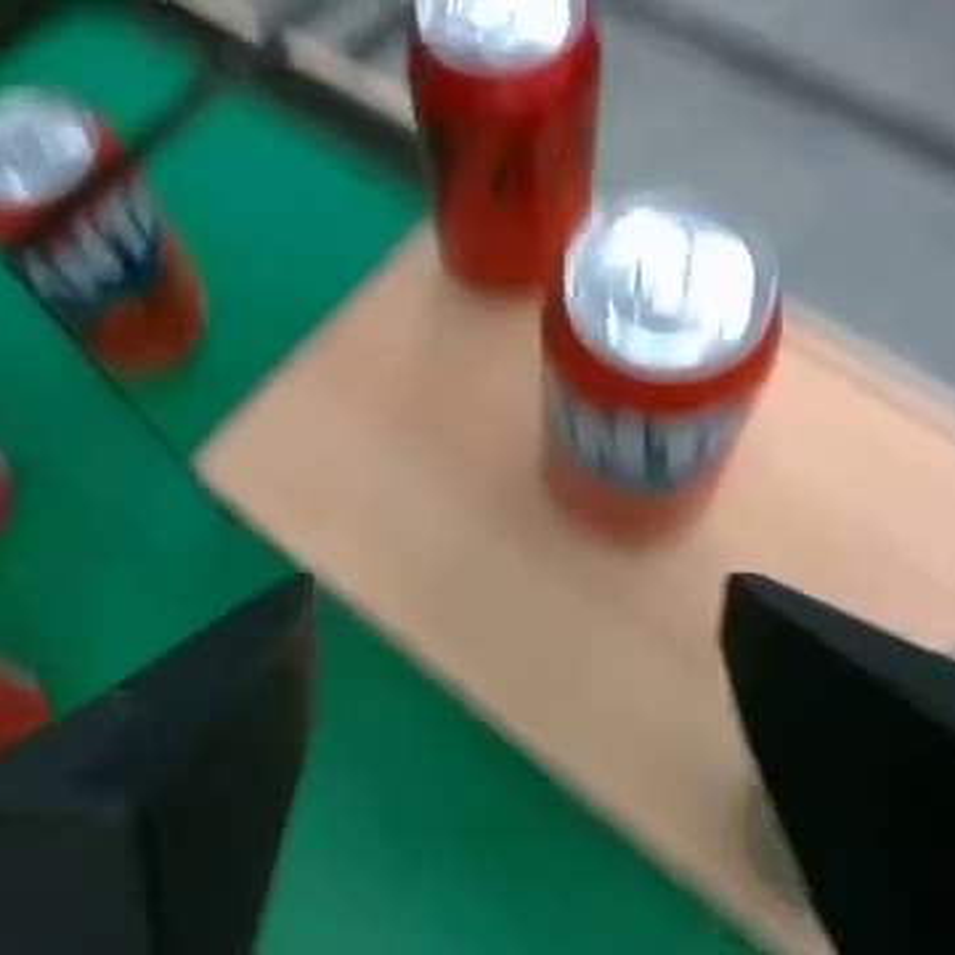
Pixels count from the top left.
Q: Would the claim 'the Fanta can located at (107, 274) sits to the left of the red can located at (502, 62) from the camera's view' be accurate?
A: yes
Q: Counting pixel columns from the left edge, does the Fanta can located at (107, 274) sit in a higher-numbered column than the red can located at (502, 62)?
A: no
